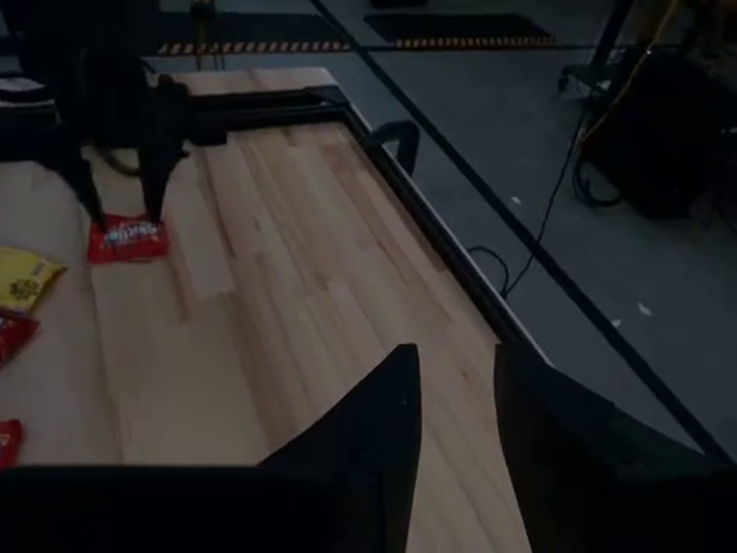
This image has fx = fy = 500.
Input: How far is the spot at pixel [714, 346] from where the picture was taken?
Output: 1.76 metres.
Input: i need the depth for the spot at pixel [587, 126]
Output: 2.55 metres.
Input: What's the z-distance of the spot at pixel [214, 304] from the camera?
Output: 0.55 metres.
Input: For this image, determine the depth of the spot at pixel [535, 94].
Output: 3.01 metres.
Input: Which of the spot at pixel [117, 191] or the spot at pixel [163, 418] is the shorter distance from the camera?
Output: The spot at pixel [163, 418].
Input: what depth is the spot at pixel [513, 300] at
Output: 1.79 metres.
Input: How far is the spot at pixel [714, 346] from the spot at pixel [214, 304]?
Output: 1.91 metres.
